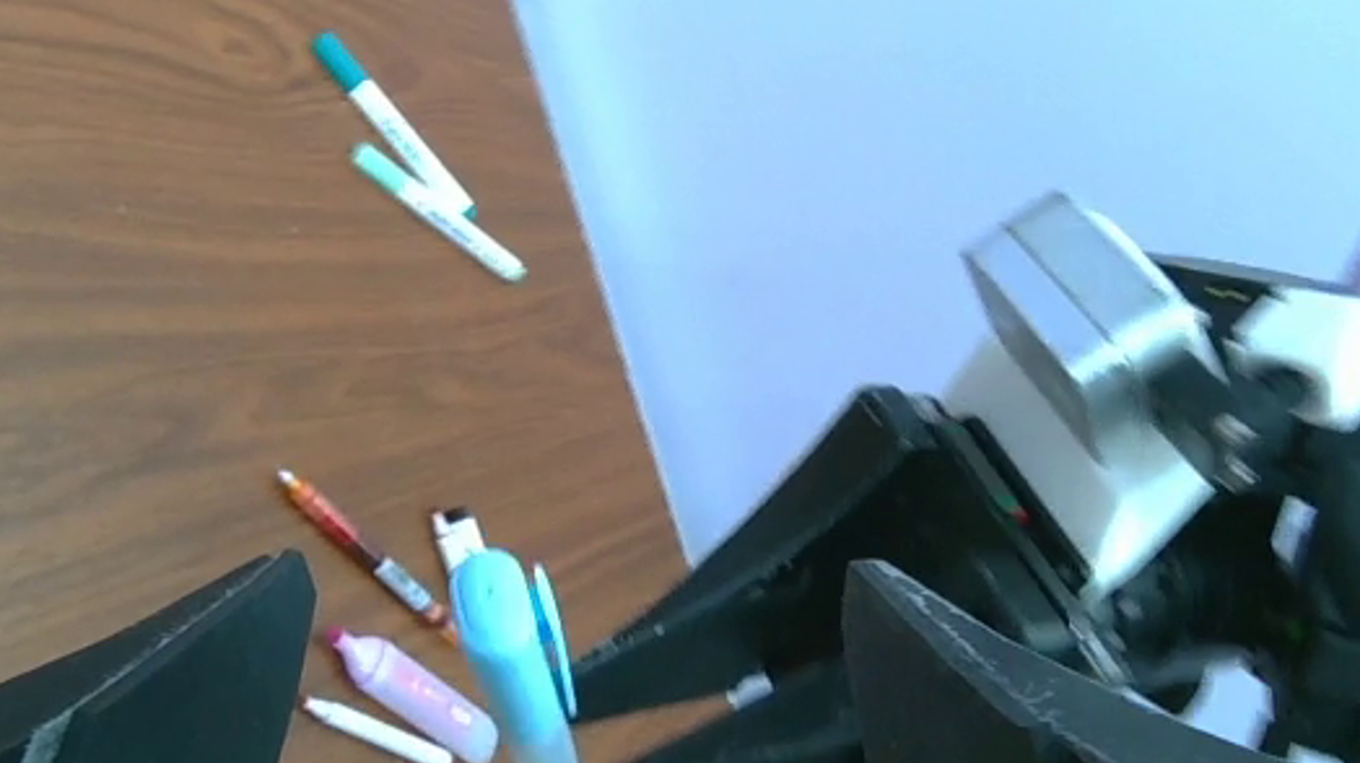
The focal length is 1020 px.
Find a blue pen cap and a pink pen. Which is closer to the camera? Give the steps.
Blue pen cap: at (328, 48), depth ≈ 52.0 cm
Pink pen: at (380, 665), depth ≈ 42.9 cm
Comparison: 42.9 < 52.0
Answer: pink pen
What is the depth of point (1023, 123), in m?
0.593
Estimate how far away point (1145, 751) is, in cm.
8.1
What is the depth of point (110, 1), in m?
0.427
